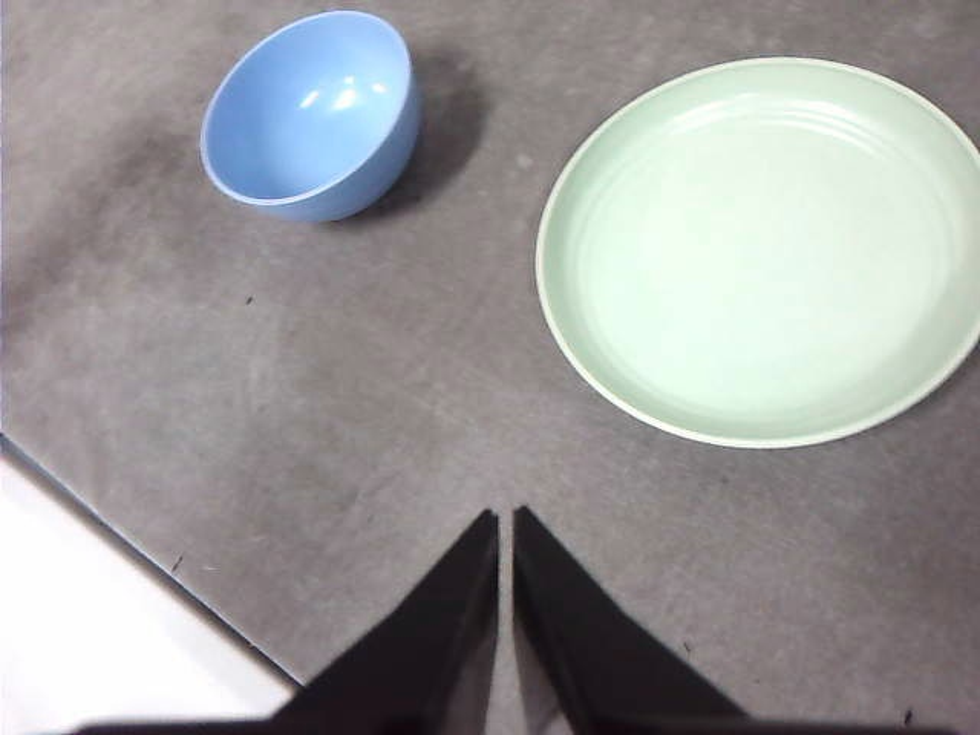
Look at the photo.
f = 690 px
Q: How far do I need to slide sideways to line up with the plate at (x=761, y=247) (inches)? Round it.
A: 5 in right
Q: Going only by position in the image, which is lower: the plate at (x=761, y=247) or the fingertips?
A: the fingertips
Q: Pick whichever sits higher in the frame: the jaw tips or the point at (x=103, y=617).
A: the jaw tips
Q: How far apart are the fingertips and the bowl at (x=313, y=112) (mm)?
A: roughly 397 mm
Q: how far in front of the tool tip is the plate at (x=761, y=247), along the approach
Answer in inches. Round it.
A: roughly 9 in
